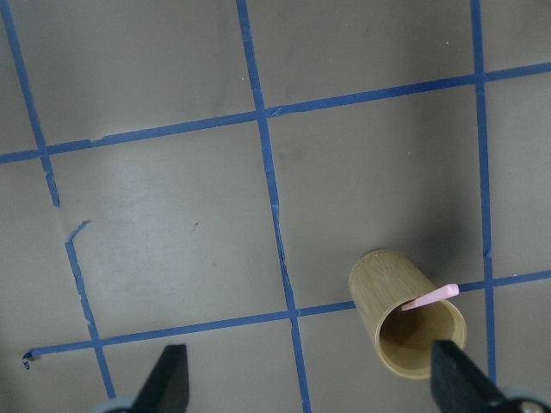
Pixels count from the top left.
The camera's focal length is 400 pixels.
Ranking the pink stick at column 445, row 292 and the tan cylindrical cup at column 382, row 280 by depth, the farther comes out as the tan cylindrical cup.
